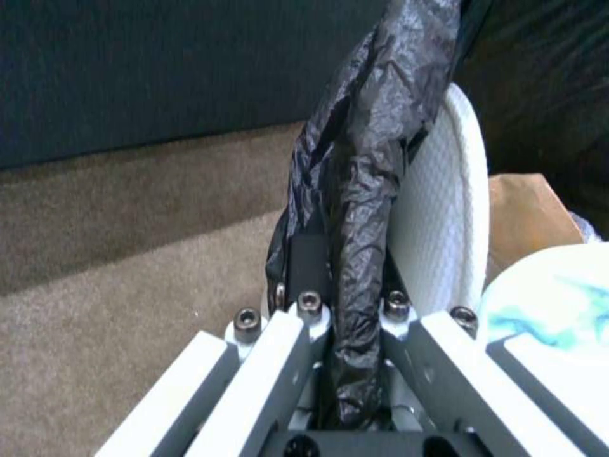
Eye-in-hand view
The brown bag at pixel 526,215 sits 19 centimeters from the camera.
The actual distance between the brown bag at pixel 526,215 and pixel 587,256 is close to 6 centimeters.
Pixel 587,256 is at a depth of 14 centimeters.
